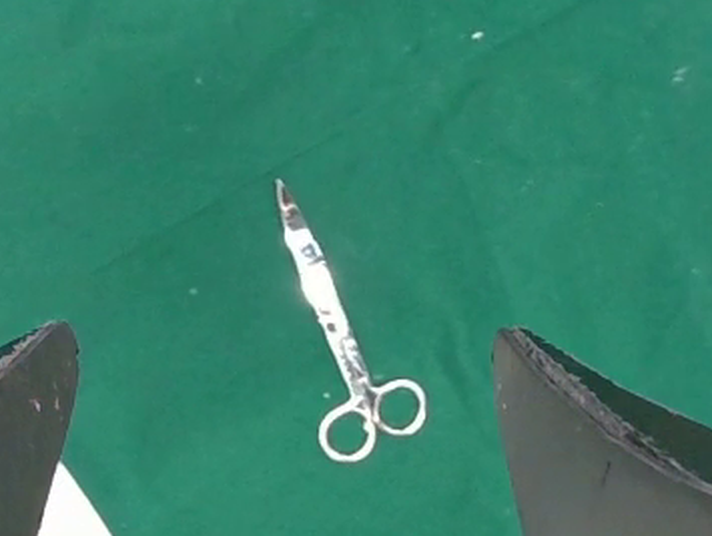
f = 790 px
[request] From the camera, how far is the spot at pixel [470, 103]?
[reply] The camera is 35.1 cm from the spot at pixel [470, 103].
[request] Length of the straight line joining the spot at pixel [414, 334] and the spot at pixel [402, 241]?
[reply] Around 4.4 cm.
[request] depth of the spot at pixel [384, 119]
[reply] About 34.1 cm.
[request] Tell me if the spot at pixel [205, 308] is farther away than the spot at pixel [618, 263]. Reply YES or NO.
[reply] NO.
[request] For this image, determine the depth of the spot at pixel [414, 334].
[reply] 36.7 cm, roughly.
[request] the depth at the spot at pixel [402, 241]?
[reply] It's roughly 35.5 cm from the lens.
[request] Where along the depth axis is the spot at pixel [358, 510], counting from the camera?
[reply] I'd say 37.8 cm.
